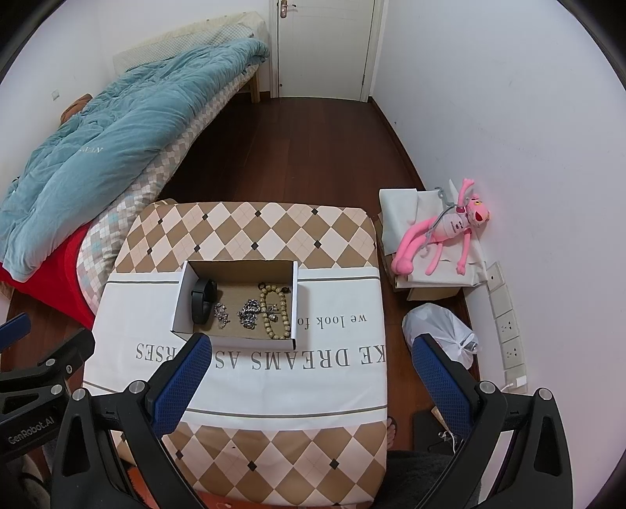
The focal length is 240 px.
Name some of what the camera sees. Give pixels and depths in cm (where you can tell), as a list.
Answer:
- teal duvet (110, 145)
- open cardboard box (184, 302): 33.5 cm
- white plastic bag (442, 329): 68.5 cm
- beige bead bracelet (276, 311)
- cloth-covered table (333, 352): 35.9 cm
- pink plush toy (442, 231): 76.0 cm

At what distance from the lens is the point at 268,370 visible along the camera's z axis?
340mm

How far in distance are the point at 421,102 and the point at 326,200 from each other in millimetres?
806

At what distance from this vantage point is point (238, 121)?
63.23 inches

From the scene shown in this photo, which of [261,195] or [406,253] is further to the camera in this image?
[261,195]

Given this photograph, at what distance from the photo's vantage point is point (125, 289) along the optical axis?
389mm

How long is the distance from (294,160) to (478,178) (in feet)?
3.317

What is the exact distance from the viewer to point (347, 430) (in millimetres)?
296

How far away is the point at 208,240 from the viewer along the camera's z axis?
0.457 metres

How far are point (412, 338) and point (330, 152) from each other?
1192 millimetres

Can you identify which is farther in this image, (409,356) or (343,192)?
(343,192)

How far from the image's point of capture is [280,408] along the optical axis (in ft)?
1.021

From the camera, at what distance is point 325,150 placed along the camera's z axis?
1.409 m

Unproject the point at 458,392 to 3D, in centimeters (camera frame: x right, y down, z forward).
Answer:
(5.1, 4.4, 6.4)

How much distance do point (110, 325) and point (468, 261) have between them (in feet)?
3.446

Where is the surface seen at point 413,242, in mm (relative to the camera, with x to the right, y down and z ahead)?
(346, -82, 765)

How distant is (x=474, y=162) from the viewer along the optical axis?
694mm

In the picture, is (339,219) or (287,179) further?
(287,179)
